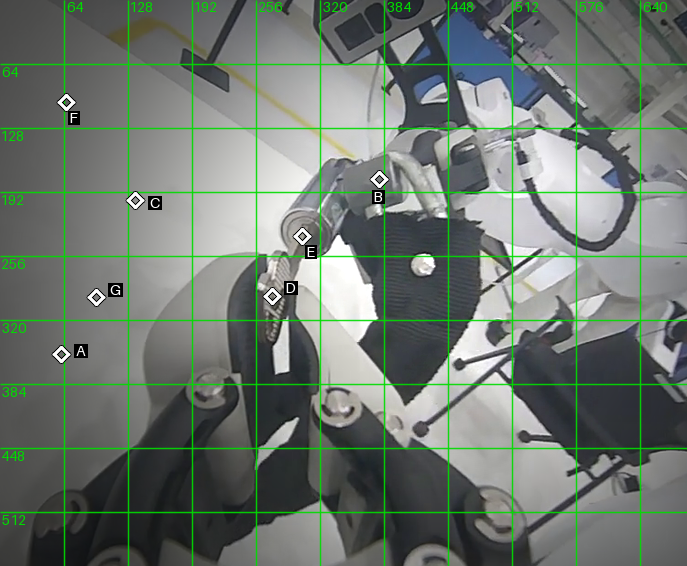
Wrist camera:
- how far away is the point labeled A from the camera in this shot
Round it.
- 25 cm from the camera.
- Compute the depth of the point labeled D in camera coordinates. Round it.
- 12 cm, roughly.
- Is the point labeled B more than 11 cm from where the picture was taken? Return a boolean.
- True
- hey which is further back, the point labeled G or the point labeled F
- The point labeled F, it's more distant.
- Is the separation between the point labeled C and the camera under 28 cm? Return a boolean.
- False
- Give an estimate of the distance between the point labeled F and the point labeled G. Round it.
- Approximately 24 cm.
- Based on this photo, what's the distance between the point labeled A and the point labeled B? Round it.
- My estimate is 23 cm.
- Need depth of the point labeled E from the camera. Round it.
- Close to 14 cm.
